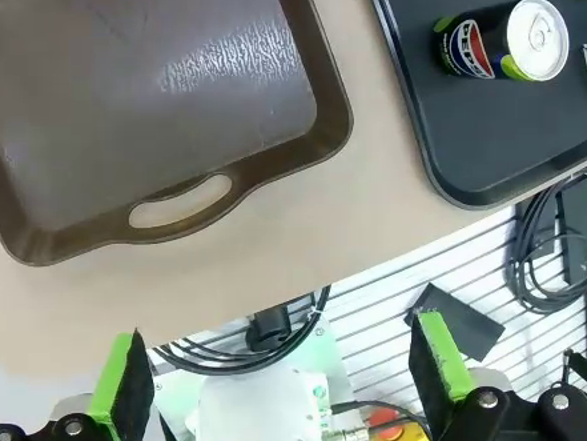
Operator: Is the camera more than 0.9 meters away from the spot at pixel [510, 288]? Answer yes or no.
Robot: No.
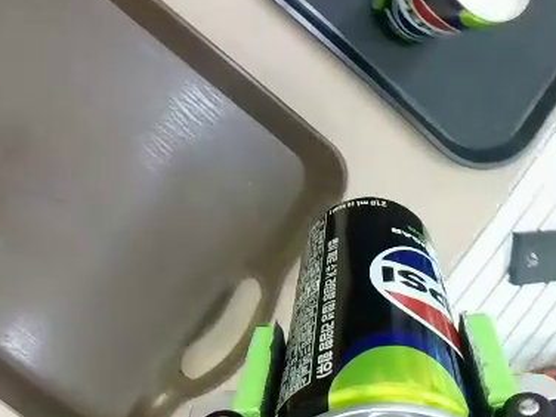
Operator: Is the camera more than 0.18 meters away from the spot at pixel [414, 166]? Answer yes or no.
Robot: Yes.
